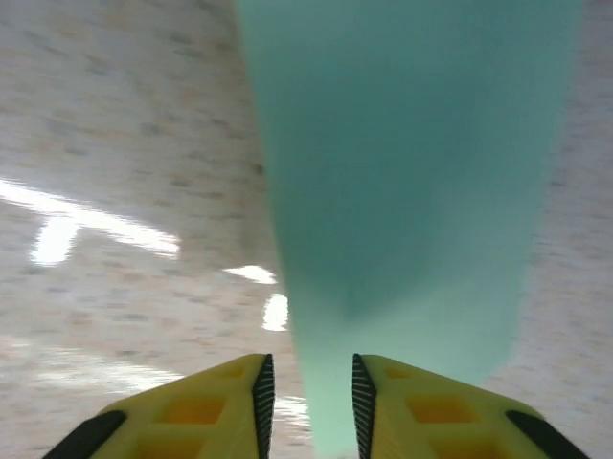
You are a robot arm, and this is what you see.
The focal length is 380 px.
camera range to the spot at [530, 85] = 10.9 cm
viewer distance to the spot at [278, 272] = 11.9 cm
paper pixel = [412, 191]
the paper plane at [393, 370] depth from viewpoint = No paper plane in this image
